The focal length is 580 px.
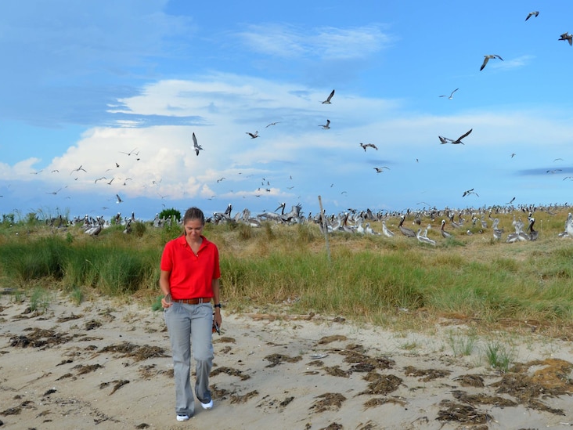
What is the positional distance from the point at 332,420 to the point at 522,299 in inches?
185

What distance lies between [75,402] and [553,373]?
15.5ft

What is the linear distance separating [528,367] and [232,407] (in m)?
3.00

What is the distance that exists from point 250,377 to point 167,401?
0.87 meters

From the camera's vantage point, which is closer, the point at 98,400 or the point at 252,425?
the point at 252,425

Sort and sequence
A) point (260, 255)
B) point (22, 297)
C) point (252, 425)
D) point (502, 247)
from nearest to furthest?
point (252, 425), point (22, 297), point (260, 255), point (502, 247)

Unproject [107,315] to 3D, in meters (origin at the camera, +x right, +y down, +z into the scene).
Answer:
(-2.82, 1.59, 9.49)

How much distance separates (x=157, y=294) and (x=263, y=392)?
511 cm

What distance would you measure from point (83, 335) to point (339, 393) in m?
4.40

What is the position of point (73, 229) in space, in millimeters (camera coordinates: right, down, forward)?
(-8237, 580, 23331)

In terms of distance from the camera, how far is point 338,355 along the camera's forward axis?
664 centimetres

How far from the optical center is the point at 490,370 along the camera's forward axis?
5.79 metres

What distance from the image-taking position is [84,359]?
7211 mm

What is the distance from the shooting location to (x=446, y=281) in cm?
973

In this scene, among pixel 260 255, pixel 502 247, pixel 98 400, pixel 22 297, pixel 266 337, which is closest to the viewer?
pixel 98 400

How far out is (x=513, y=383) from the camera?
5.24 m

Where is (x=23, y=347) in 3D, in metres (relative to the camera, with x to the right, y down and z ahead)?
(-3.48, 1.76, 8.04)

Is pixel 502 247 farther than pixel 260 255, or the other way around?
pixel 502 247

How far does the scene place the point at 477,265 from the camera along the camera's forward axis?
40.2 feet

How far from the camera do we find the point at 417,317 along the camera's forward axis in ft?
26.6

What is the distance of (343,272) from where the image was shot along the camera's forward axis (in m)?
9.94

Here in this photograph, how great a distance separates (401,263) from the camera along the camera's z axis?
11.6 m

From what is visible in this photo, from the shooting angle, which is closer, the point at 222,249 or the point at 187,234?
the point at 187,234
